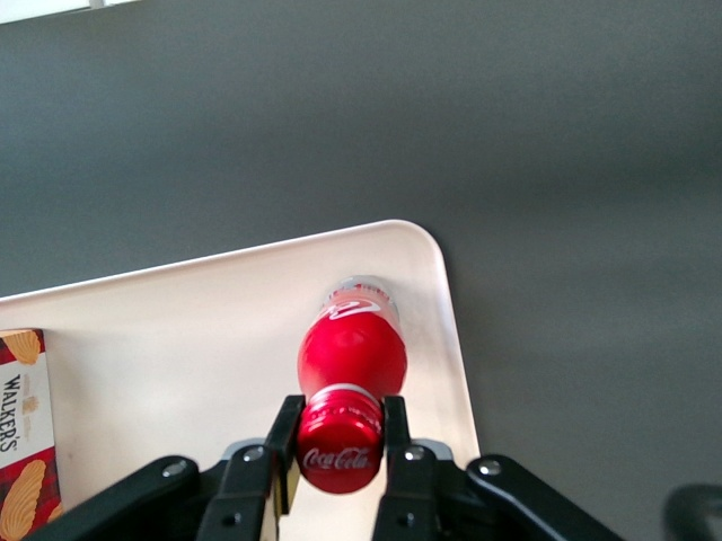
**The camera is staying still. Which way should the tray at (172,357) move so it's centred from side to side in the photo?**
right

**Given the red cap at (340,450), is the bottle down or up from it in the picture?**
up

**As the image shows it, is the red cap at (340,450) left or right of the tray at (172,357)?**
right

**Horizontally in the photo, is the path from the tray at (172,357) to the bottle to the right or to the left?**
right

